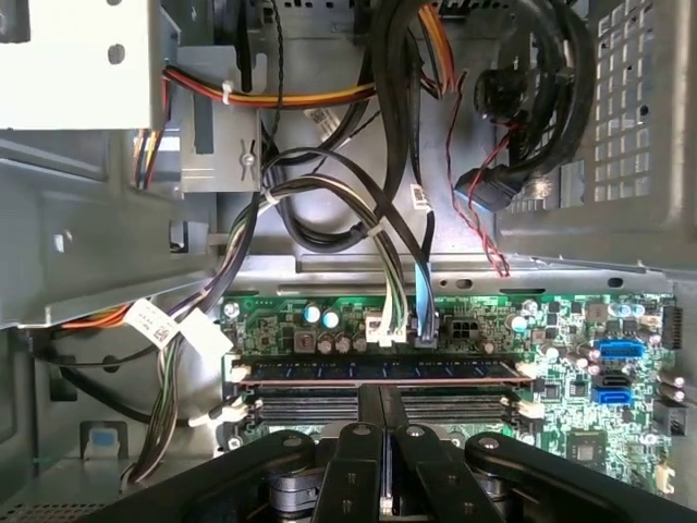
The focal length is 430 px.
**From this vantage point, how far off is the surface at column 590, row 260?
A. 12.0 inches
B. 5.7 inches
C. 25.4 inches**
B

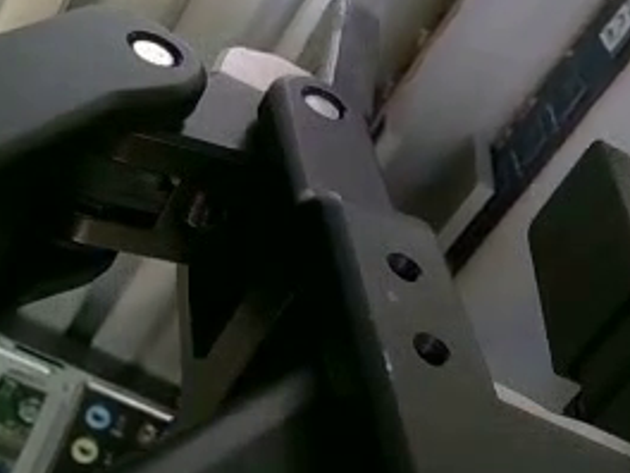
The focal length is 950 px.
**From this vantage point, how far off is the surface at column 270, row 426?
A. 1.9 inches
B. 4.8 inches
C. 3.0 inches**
C

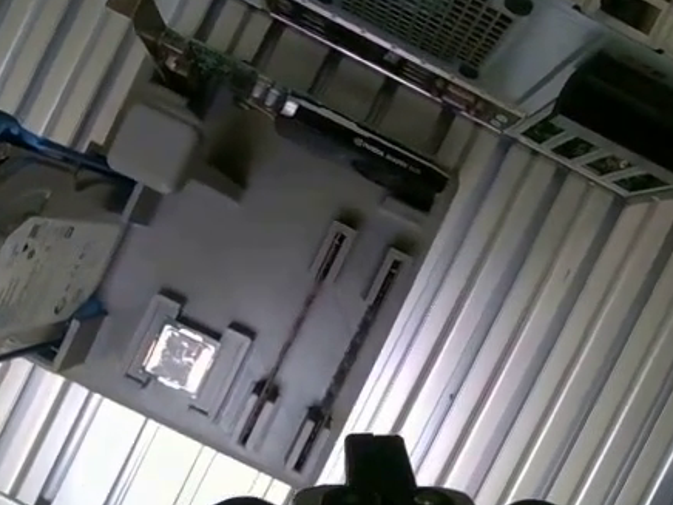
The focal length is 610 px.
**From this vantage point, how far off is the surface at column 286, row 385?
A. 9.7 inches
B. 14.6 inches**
B

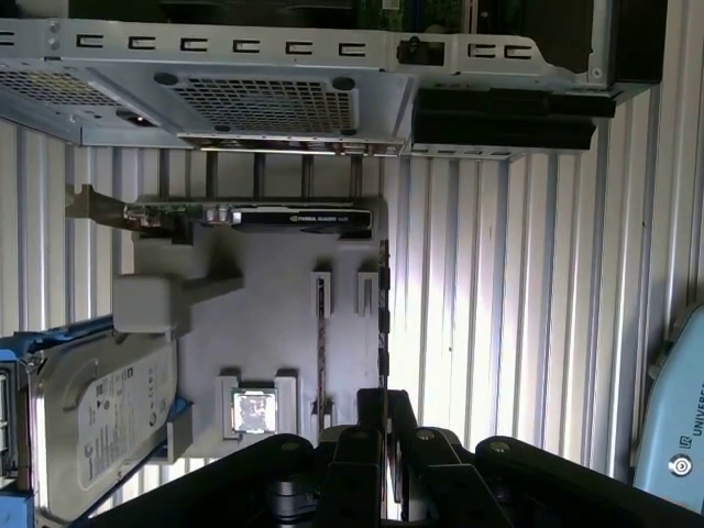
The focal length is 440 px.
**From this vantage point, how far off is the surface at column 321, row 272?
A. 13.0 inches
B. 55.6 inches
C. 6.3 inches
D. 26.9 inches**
A

